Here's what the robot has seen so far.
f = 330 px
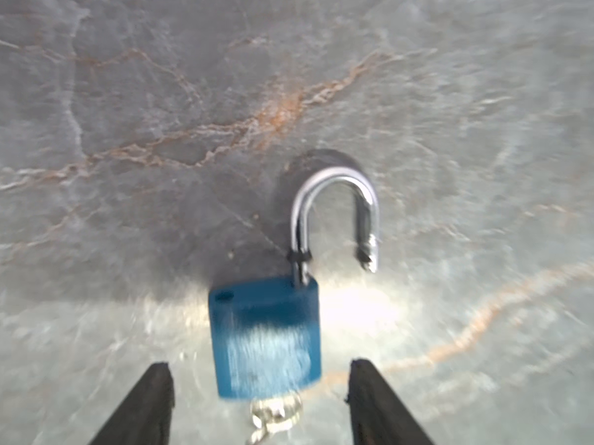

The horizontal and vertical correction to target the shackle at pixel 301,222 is 1.7 centimetres to the right and 2.9 centimetres up.
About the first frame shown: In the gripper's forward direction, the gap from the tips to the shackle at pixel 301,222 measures 3.5 centimetres.
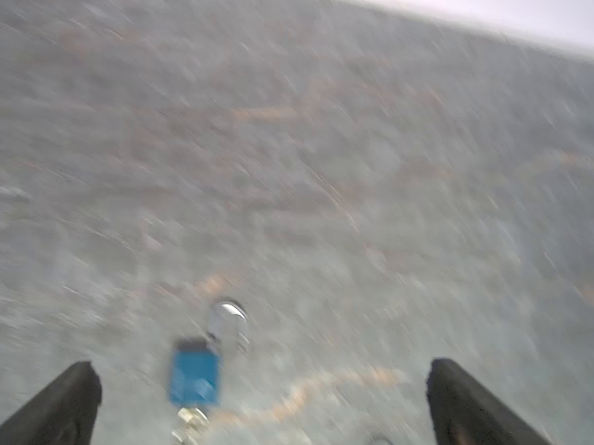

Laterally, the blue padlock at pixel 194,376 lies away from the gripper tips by 4.5 centimetres to the left.
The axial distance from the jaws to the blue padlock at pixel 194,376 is 11.4 centimetres.
